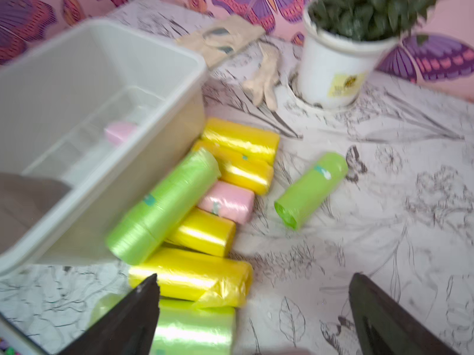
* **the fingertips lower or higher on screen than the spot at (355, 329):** higher
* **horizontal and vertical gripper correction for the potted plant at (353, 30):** right by 143 mm and up by 135 mm
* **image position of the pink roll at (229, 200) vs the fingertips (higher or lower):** higher
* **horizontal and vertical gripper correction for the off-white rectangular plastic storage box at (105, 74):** left by 252 mm and up by 79 mm
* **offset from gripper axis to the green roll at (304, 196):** right by 70 mm and down by 68 mm
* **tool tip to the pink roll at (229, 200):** 192 mm
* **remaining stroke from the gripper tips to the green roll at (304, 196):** 185 mm
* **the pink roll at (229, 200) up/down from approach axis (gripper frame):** down by 69 mm
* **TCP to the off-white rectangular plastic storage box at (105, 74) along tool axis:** 301 mm
